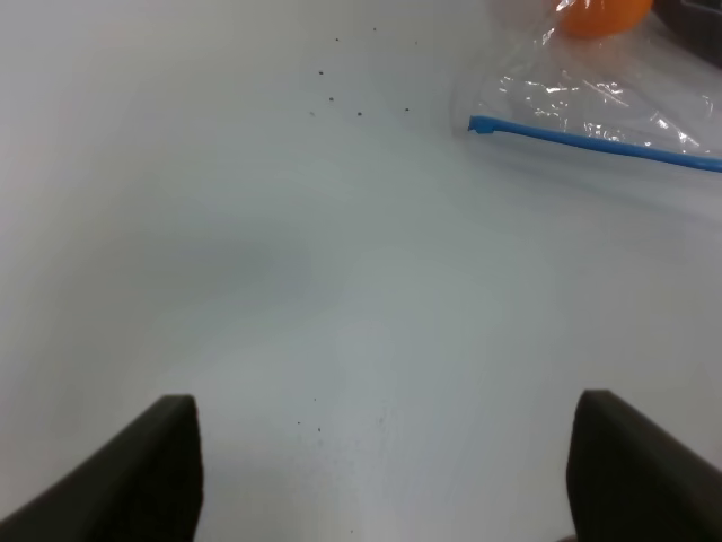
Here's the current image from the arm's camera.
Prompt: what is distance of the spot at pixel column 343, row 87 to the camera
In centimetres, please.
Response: The z-distance from the camera to the spot at pixel column 343, row 87 is 48.9 centimetres.

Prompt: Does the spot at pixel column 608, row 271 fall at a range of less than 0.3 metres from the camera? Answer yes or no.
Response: No.

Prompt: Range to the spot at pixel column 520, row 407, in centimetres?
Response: The camera is separated from the spot at pixel column 520, row 407 by 38.2 centimetres.

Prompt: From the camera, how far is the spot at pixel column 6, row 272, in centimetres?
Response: The camera is separated from the spot at pixel column 6, row 272 by 39.9 centimetres.

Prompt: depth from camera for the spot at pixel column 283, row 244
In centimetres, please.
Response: From the viewpoint of this photo, the spot at pixel column 283, row 244 is 42.1 centimetres away.

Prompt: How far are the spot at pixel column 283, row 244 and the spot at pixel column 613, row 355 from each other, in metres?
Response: Taking depth into account, the spot at pixel column 283, row 244 and the spot at pixel column 613, row 355 are 0.207 metres apart.

